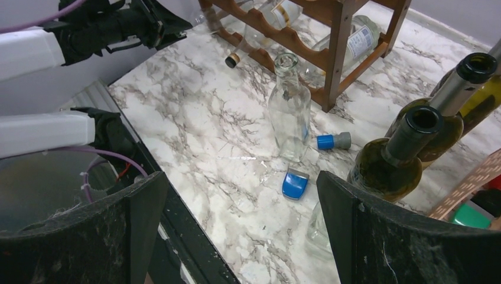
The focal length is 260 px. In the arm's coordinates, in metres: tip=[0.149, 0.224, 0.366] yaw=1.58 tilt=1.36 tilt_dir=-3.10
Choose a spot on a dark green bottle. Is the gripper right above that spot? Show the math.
Dark green bottle: pixel (385, 174)
Going straight down, the gripper lands at: (282, 246)
Offset right in the picture ≈ 0.131 m
Offset up in the picture ≈ 0.049 m
Picture right, in the arm's axes = (cos(yaw), sin(yaw)) = (cos(1.58), sin(1.58)) = (-0.009, 1.000)
Picture up, in the arm's axes = (-sin(yaw), cos(yaw)) = (-1.000, -0.009)
Move = offset right × picture right + offset up × picture up = 0.131 × (-0.009, 1.000) + 0.049 × (-1.000, -0.009) = (-0.050, 0.131) m
Target = tip + move = (0.149, 0.224) + (-0.050, 0.131) = (0.099, 0.355) m
Length of the move = √((-0.050)² + 0.131²) = 0.140 m
Lined up (within 0.02 m)? 0.140 ≥ 0.02, so no
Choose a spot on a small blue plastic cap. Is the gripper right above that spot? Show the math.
Small blue plastic cap: pixel (324, 139)
Going straight down, the gripper lands at: (282, 246)
Offset right in the picture ≈ 0.099 m
Offset up in the picture ≈ 0.192 m
Picture right, in the arm's axes = (cos(yaw), sin(yaw)) = (cos(1.58), sin(1.58)) = (-0.009, 1.000)
Picture up, in the arm's axes = (-sin(yaw), cos(yaw)) = (-1.000, -0.009)
Move = offset right × picture right + offset up × picture up = 0.099 × (-0.009, 1.000) + 0.192 × (-1.000, -0.009) = (-0.193, 0.097) m
Target = tip + move = (0.149, 0.224) + (-0.193, 0.097) = (-0.044, 0.321) m
Length of the move = √((-0.193)² + 0.097²) = 0.216 m
Lined up (within 0.02 m)? 0.216 ≥ 0.02, so no
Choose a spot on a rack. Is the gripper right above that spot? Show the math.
Rack: pixel (332, 12)
Going straight down, the gripper lands at: (282, 246)
Offset right in the picture ≈ 0.105 m
Offset up in the picture ≈ 0.276 m
Picture right, in the arm's axes = (cos(yaw), sin(yaw)) = (cos(1.58), sin(1.58)) = (-0.009, 1.000)
Picture up, in the arm's axes = (-sin(yaw), cos(yaw)) = (-1.000, -0.009)
Move = offset right × picture right + offset up × picture up = 0.105 × (-0.009, 1.000) + 0.276 × (-1.000, -0.009) = (-0.277, 0.103) m
Target = tip + move = (0.149, 0.224) + (-0.277, 0.103) = (-0.128, 0.327) m
Length of the move = √((-0.277)² + 0.103²) = 0.296 m
Lined up (within 0.02 m)? 0.296 ≥ 0.02, so no
